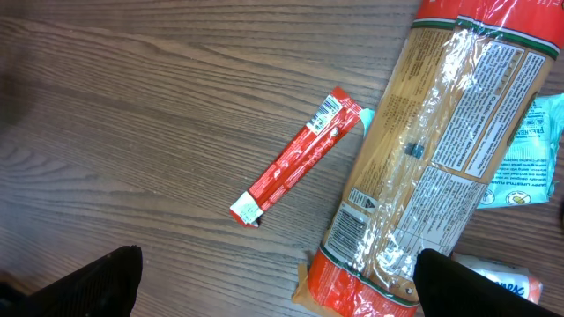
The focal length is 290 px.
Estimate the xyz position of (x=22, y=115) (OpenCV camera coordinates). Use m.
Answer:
(-0.333, -0.054, 0.367)

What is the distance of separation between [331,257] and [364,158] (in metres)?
0.084

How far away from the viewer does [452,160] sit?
0.575 ft

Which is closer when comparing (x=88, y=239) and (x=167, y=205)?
(x=167, y=205)

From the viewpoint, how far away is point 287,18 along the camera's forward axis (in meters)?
0.251

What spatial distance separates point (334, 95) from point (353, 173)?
69mm

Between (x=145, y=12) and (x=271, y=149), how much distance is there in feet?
0.646

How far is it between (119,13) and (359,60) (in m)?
0.260

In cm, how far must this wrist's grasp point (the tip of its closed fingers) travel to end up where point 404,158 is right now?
12.9

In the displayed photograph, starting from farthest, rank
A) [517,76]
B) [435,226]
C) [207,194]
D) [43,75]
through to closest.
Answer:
[43,75]
[207,194]
[435,226]
[517,76]

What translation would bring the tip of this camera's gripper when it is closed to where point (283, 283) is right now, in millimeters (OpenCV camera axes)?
(4, 87, 181)

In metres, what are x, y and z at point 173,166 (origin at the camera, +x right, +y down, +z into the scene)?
(-0.112, 0.010, 0.302)

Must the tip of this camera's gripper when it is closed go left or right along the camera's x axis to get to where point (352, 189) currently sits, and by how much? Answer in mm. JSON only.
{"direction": "right", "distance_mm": 55}

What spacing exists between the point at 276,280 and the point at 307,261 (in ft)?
0.127

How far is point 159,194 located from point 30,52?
0.822 ft

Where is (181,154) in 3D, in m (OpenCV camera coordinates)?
(-0.102, -0.003, 0.298)

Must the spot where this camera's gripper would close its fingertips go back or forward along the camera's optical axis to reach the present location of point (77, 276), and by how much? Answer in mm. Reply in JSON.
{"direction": "back", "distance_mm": 25}

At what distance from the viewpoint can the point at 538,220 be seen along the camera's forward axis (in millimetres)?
208

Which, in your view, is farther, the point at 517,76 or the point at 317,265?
the point at 317,265

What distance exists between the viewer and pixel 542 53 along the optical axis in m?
0.154

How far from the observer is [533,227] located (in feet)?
0.687

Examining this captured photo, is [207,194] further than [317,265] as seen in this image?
Yes

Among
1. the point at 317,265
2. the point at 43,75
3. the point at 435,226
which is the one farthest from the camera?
the point at 43,75

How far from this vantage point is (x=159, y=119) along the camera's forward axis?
0.302 meters

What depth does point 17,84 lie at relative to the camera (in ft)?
1.194

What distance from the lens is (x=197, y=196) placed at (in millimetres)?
296

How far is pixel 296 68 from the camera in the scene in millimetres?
253
